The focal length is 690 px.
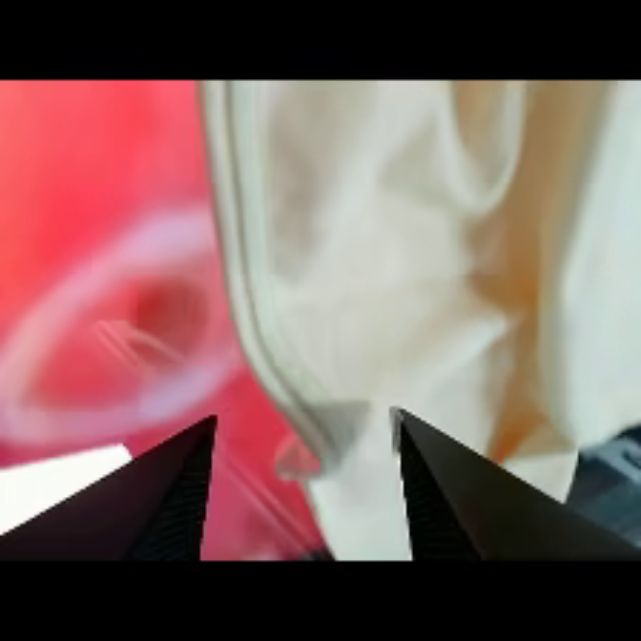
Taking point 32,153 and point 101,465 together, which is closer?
point 32,153

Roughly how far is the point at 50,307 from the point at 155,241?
3.3 cm

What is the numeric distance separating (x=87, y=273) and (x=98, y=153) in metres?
0.033

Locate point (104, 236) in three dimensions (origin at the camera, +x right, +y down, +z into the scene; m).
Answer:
(-0.051, -0.025, 0.179)

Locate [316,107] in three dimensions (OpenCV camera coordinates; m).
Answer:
(0.005, -0.062, 0.192)

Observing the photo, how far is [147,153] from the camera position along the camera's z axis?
6.83 inches

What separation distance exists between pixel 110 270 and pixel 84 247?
1.1cm

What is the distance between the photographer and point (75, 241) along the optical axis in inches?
6.89

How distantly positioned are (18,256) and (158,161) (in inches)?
1.66

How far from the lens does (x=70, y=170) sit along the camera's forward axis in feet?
0.540

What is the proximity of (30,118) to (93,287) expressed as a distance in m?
0.048

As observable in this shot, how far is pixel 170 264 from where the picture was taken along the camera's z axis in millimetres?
196

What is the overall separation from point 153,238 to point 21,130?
46mm

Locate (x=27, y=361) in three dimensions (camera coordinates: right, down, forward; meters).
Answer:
(-0.073, 0.008, 0.186)

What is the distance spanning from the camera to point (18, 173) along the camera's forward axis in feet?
0.518

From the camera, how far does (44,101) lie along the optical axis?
15.3cm

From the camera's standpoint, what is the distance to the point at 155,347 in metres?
0.209

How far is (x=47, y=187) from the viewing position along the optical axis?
16.3 centimetres

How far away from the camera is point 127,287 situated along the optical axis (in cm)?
19.2
